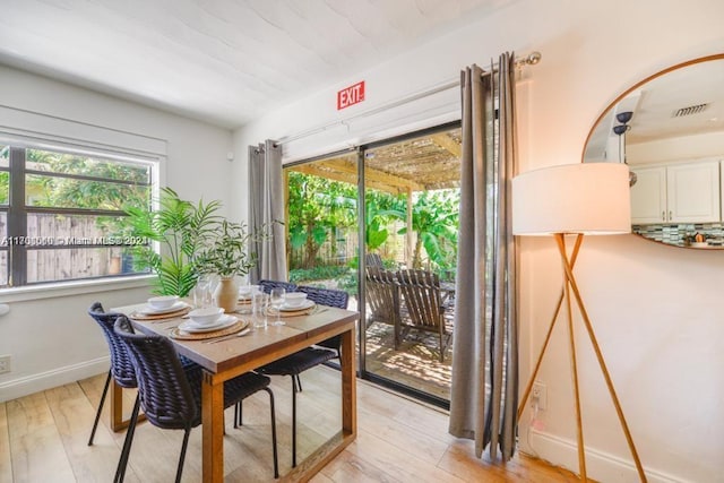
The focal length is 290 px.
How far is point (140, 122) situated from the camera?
2.94 meters

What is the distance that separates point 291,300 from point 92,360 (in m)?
2.28

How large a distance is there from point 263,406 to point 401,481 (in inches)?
45.3

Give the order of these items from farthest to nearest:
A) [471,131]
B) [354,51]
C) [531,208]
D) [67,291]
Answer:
[67,291] → [354,51] → [471,131] → [531,208]

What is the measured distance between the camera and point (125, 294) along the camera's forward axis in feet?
9.48

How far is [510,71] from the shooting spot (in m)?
1.61

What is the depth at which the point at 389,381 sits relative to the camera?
7.95 feet

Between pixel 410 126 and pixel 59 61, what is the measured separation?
8.88 feet

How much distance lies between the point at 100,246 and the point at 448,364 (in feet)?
11.4

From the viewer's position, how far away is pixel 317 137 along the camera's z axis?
9.13ft

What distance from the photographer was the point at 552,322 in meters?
1.44

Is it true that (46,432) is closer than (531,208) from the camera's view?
No

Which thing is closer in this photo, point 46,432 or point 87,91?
point 46,432

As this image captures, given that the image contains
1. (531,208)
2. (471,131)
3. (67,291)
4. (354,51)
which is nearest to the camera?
(531,208)

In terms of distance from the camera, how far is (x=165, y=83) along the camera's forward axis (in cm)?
255

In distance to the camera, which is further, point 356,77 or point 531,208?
point 356,77

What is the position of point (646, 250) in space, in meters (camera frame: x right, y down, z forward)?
(1.36, 0.04, 1.39)

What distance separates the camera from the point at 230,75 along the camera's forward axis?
2447 mm

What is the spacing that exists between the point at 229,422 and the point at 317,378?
0.83m

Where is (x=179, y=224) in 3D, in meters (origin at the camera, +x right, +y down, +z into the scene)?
(-1.82, -0.17, 2.90)

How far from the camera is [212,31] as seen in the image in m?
1.91

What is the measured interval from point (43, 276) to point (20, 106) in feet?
4.57

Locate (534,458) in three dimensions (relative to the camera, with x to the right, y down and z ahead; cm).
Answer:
(97, 123, 165)
